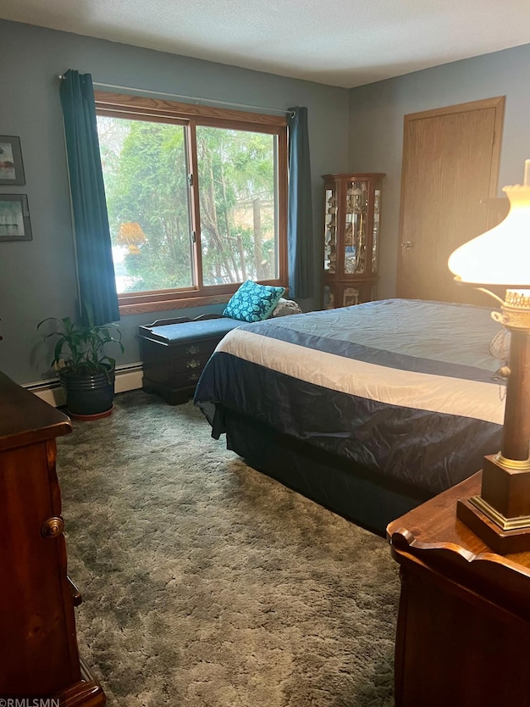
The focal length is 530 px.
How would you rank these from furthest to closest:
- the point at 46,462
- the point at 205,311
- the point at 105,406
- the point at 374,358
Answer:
the point at 205,311 > the point at 105,406 > the point at 374,358 > the point at 46,462

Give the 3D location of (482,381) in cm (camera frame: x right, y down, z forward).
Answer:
(77, 10, 189)

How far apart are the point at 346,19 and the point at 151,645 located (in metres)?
3.62

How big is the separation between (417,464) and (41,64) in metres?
3.39

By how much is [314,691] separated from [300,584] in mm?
457

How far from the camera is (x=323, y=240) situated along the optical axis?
523 cm

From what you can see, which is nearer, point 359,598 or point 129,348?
point 359,598

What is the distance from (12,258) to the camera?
353 centimetres

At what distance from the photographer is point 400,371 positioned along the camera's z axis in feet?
6.86

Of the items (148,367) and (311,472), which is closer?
(311,472)

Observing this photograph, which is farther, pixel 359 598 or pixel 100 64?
pixel 100 64

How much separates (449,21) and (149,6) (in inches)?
75.4

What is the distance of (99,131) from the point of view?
12.7 feet

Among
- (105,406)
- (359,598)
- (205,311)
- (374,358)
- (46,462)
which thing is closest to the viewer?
(46,462)

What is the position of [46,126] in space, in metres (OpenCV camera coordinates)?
(-1.46, -1.51, 3.54)

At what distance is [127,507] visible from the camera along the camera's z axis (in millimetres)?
2528

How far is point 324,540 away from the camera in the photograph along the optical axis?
2234mm

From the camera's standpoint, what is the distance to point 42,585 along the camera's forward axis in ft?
4.28

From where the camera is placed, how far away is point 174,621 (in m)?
1.81

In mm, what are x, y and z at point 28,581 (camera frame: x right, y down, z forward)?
(-569, 549, 1280)

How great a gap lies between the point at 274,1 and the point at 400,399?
2507 mm

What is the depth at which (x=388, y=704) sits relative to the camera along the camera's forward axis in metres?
1.49

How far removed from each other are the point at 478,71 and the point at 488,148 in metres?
0.61
